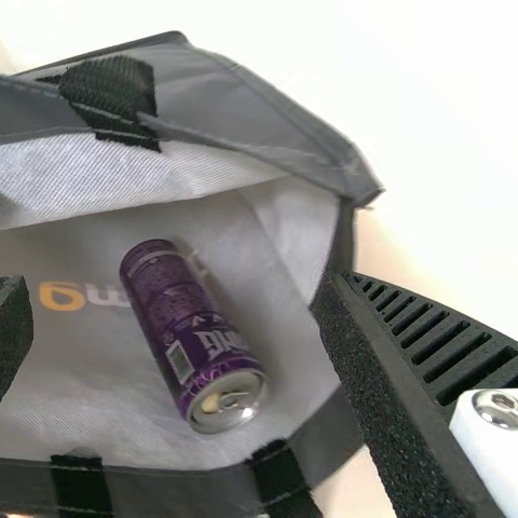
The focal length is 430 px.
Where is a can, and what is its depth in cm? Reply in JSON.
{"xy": [214, 378], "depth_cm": 24.0}
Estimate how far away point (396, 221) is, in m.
0.398
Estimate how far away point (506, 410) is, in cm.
6.1
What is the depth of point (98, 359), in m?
0.283
